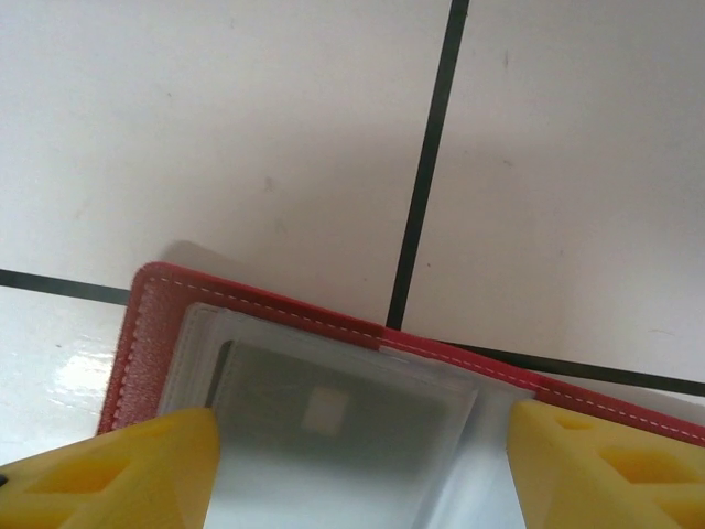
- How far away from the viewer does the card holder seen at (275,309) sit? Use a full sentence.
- The card holder seen at (275,309) lies at roughly 10.0 centimeters from the camera.
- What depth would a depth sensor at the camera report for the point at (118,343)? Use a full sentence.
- The camera is separated from the point at (118,343) by 10.2 centimeters.
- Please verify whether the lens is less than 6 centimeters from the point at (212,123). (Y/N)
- N
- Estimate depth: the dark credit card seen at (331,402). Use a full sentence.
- The dark credit card seen at (331,402) appears at a camera distance of 10.0 centimeters.
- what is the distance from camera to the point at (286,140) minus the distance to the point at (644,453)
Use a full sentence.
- The point at (286,140) is more remote from the camera than the point at (644,453) by 3.0 centimeters.
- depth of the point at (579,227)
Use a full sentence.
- Seen from the camera, the point at (579,227) lies at a depth of 10.7 centimeters.
